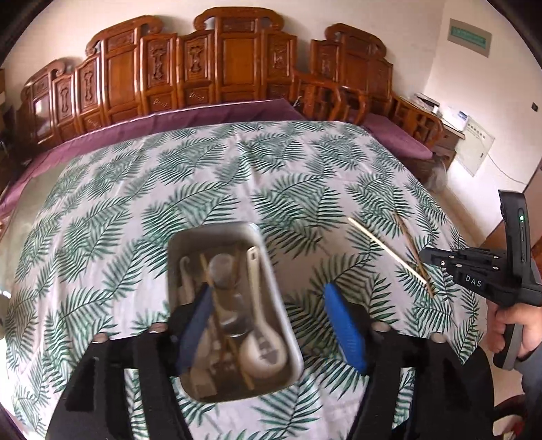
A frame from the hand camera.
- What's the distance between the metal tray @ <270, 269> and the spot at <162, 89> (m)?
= 1.239
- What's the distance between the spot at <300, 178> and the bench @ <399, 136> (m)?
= 0.987
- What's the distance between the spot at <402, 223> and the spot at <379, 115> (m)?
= 1.328
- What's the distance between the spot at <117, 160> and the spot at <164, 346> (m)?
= 0.583
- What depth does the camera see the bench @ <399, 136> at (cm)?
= 101.6
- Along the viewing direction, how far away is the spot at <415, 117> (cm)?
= 107.8
